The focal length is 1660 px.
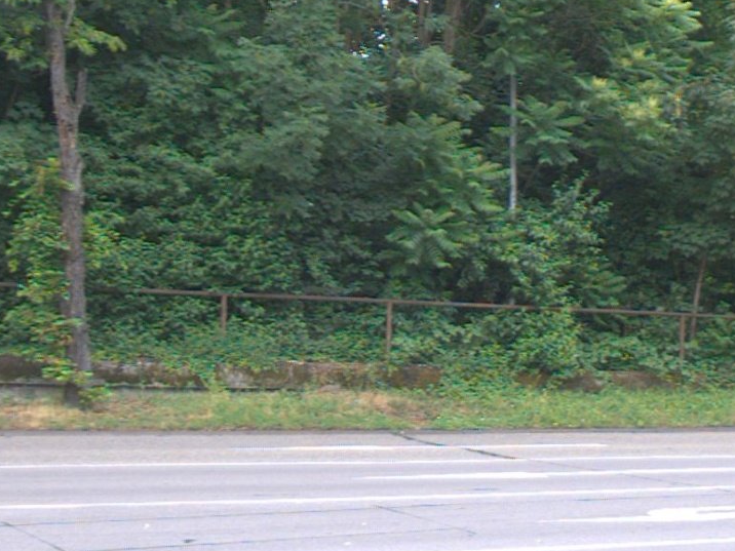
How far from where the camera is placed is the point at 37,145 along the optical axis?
2145cm

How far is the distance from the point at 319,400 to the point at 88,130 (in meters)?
5.92

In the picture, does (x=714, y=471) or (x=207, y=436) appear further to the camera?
(x=207, y=436)

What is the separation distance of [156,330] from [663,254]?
8.48 meters

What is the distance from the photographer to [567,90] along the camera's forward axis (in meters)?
25.4

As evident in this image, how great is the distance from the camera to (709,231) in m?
25.6

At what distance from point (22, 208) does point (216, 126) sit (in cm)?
534

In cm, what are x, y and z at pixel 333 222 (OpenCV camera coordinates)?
(-49, -73, 2360)

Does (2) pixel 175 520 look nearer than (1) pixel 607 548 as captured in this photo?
No

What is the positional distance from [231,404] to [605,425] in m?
5.27

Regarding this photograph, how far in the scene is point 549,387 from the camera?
23826 millimetres

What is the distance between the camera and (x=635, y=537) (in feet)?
38.4

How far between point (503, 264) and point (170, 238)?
5316 mm

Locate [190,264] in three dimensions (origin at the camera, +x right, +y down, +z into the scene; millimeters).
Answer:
(-2376, -149, 22230)

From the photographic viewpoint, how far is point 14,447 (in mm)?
18034

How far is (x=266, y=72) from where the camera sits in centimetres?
2122

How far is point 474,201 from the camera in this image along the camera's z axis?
24.7 m

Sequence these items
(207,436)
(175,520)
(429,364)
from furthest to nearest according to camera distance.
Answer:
(429,364), (207,436), (175,520)

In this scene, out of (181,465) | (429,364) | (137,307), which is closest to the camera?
(181,465)

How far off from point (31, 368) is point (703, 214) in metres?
11.1

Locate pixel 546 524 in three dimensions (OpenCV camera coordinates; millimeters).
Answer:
(1328, 1765, 12263)

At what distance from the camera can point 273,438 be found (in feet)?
66.1

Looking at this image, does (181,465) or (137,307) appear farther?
(137,307)
